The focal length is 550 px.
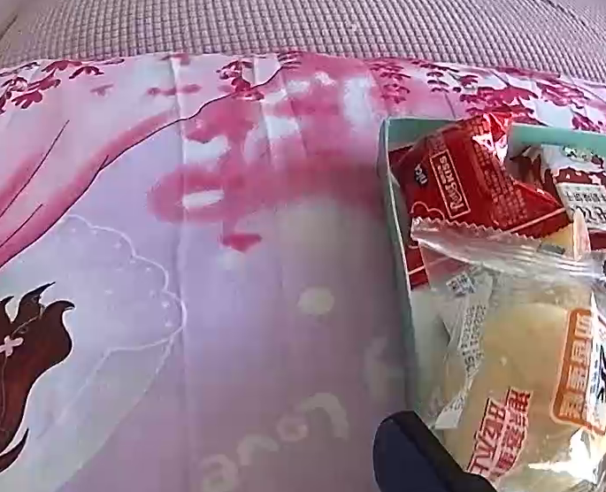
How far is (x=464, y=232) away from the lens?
0.560 feet

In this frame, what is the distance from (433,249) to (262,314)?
0.08 m

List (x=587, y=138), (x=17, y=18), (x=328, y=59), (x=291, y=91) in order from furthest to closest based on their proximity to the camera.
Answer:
(x=17, y=18)
(x=328, y=59)
(x=291, y=91)
(x=587, y=138)

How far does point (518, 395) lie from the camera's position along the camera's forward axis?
129 mm

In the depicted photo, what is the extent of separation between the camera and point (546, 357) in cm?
13.0

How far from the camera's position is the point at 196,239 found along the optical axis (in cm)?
24.0

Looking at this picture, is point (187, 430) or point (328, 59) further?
point (328, 59)

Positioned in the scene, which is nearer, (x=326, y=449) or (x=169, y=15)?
(x=326, y=449)

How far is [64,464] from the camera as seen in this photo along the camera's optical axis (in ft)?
0.54

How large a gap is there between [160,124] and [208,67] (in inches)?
2.70

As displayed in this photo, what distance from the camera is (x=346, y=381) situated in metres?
0.20

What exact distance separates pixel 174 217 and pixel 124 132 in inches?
2.90

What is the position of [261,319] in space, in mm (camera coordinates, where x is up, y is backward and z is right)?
(-29, -213, -16)

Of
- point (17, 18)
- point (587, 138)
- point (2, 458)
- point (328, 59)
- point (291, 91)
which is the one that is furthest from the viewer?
point (17, 18)

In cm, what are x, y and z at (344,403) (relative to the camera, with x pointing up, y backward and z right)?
(-5.6, -19.2, 1.7)

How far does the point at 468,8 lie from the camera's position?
41.0 centimetres

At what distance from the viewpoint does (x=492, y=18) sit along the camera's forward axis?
0.41m

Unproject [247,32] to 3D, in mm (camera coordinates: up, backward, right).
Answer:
(159, -384, -35)

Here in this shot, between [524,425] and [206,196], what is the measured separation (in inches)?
7.18

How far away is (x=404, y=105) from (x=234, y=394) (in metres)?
0.20

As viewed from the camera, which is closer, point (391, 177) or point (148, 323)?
point (148, 323)

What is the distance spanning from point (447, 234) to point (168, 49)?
288 millimetres

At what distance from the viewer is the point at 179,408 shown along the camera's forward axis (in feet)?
0.61
